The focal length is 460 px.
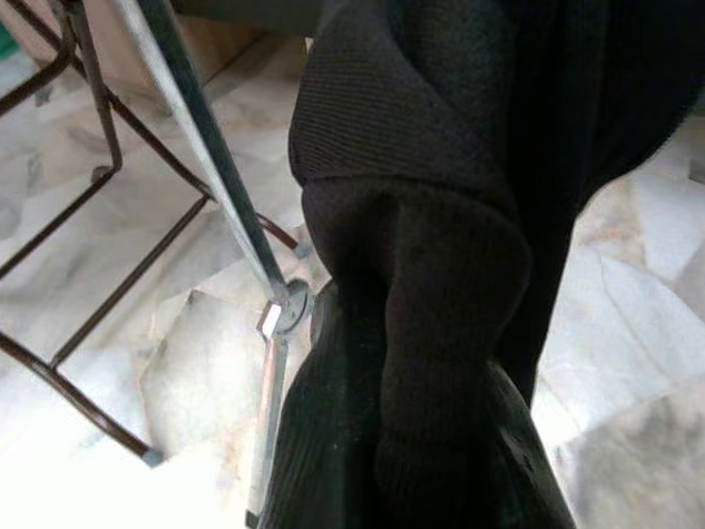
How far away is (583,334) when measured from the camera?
778 millimetres

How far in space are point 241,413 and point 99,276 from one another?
0.460 meters

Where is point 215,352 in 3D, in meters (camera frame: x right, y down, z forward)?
(-0.252, 0.163, 0.839)

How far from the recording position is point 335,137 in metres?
0.066

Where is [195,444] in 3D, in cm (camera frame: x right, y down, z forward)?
(-26.0, 30.0, 75.5)

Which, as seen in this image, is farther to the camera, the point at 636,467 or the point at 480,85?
the point at 636,467

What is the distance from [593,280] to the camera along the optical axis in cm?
83.0

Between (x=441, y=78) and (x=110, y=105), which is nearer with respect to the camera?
(x=441, y=78)

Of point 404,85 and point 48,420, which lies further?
point 48,420

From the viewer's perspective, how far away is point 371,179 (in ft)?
0.202

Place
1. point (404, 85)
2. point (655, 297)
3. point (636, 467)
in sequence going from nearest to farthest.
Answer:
point (404, 85), point (636, 467), point (655, 297)

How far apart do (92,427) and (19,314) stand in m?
0.334

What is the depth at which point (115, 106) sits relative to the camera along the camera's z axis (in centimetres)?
78.3

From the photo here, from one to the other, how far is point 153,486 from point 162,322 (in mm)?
294

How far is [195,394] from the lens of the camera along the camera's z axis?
31.55 inches

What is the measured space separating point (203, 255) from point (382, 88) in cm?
95.5

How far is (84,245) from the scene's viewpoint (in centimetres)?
102.2

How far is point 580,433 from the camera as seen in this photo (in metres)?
0.693

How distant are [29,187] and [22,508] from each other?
2.532 ft

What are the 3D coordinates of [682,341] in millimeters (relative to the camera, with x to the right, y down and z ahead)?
(550, 128, 751)

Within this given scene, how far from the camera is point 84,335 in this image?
0.767 meters

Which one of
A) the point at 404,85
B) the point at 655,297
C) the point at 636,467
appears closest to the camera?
the point at 404,85

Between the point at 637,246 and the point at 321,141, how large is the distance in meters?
0.955
